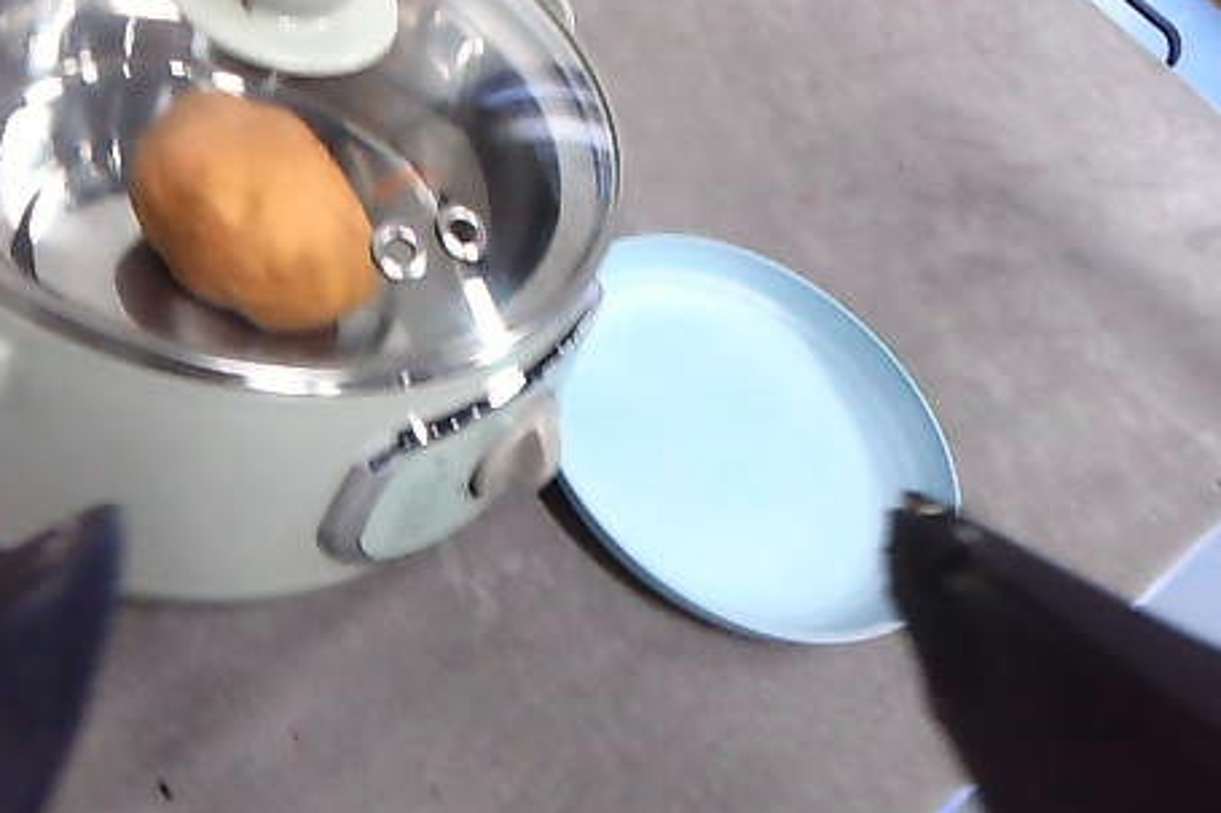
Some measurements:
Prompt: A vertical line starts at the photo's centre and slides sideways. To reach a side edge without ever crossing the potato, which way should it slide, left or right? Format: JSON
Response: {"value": "right"}

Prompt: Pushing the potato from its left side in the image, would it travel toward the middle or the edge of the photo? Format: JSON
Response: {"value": "the middle"}

